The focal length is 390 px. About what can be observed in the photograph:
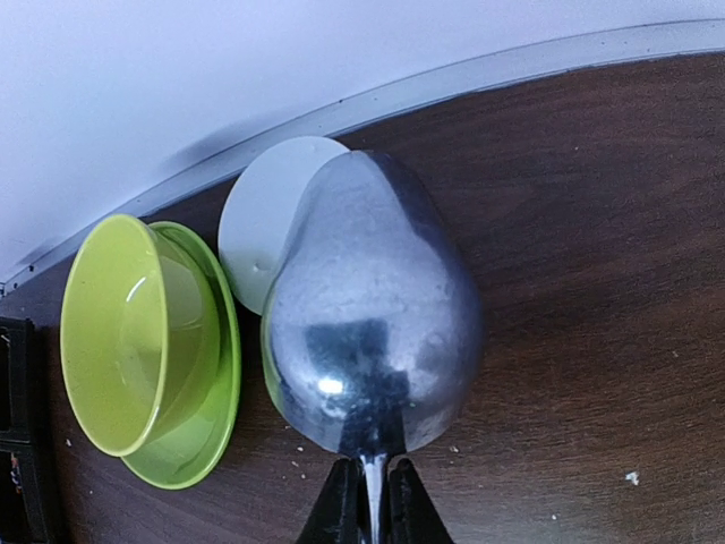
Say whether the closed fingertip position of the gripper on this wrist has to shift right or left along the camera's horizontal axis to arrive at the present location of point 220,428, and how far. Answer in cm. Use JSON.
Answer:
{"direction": "left", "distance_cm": 7.0}

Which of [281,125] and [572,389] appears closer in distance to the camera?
[572,389]

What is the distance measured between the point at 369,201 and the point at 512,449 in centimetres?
10.3

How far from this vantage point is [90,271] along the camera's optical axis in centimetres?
17.4

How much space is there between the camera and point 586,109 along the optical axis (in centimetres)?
13.1

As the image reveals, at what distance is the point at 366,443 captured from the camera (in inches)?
2.99

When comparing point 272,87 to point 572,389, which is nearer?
point 572,389

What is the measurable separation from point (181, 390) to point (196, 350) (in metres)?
0.017

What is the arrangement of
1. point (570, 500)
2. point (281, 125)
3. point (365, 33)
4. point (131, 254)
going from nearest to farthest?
1. point (570, 500)
2. point (365, 33)
3. point (131, 254)
4. point (281, 125)

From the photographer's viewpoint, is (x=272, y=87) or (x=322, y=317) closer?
(x=322, y=317)

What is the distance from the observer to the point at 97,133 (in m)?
0.180

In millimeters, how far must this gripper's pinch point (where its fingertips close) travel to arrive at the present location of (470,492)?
59

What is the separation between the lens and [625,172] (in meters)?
0.121

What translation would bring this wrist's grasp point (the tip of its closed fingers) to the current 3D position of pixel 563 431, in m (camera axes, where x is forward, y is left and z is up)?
(0.025, -0.068, -0.003)

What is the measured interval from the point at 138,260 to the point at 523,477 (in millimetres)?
204

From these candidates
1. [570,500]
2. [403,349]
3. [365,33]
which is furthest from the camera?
[365,33]

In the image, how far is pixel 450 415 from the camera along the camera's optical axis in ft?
0.264

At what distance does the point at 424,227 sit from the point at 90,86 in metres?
0.184

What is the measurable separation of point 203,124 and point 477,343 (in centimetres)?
19.2

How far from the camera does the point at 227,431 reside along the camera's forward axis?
15.3 cm

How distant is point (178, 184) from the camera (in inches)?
9.18

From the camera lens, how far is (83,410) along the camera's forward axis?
0.508 ft

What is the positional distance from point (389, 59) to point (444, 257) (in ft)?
0.411

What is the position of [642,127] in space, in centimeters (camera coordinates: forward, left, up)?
(12.0, -11.0, 5.7)

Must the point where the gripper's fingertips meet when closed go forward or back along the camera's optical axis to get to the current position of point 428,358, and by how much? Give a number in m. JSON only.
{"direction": "back", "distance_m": 0.019}

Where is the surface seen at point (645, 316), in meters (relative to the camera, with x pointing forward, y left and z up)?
(0.111, -0.098, -0.017)

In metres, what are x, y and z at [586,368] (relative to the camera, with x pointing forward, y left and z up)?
(0.118, -0.077, -0.035)
